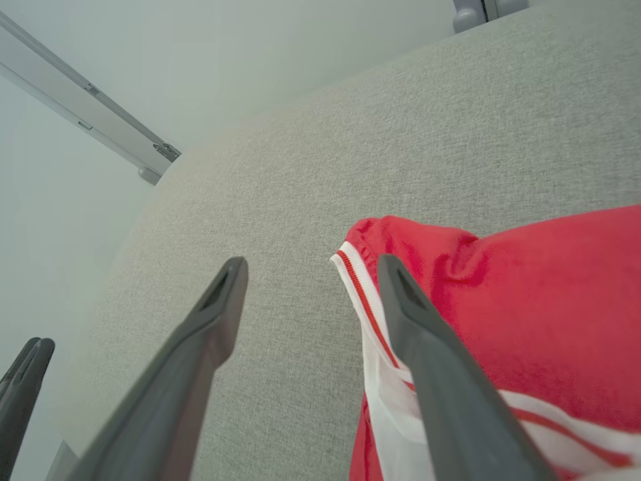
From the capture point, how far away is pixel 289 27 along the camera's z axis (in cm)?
64.8

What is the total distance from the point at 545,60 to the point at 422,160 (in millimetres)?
108

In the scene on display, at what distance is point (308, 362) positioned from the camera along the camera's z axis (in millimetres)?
221

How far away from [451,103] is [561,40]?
83 millimetres

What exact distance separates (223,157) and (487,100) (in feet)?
1.084

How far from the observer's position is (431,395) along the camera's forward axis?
0.232ft

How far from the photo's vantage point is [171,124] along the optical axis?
3.426 ft

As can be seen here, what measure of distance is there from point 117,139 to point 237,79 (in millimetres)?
557

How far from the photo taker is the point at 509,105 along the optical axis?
0.756 feet

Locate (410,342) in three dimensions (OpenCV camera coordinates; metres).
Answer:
(0.022, 0.025, 0.083)

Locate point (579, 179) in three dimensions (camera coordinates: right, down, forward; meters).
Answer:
(0.139, -0.033, 0.183)

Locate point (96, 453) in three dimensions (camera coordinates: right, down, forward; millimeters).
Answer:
(-36, 35, 50)

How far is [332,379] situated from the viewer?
207 millimetres

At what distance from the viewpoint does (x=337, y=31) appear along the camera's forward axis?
633mm

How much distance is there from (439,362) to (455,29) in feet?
2.186

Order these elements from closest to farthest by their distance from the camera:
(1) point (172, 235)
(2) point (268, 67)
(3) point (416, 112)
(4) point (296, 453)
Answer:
(4) point (296, 453) < (3) point (416, 112) < (1) point (172, 235) < (2) point (268, 67)

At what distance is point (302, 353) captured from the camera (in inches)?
8.94

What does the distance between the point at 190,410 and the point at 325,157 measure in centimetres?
27.4

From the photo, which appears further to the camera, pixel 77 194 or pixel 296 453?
pixel 77 194

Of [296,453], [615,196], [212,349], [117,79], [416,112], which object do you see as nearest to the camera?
[212,349]

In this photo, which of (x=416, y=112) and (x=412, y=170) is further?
(x=416, y=112)

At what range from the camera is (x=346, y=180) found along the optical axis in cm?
28.0
